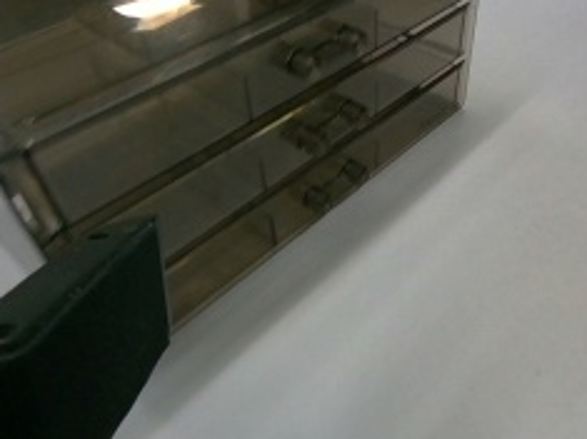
depth at the cabinet seen at column 196, row 86 ... 180 mm.
more distant: point column 565, row 240 or point column 393, row 425 ... Point column 565, row 240.
point column 385, row 225/point column 241, row 113 farther from lens ... Point column 385, row 225.
point column 191, row 288 z distance from camera ... 222 mm.
point column 313, row 422 z-depth ... 193 mm.
measured depth of point column 281, row 6 ... 198 mm.
estimated 3D distance, point column 241, row 113 to the cabinet seen at column 196, row 86 ... 22 mm.
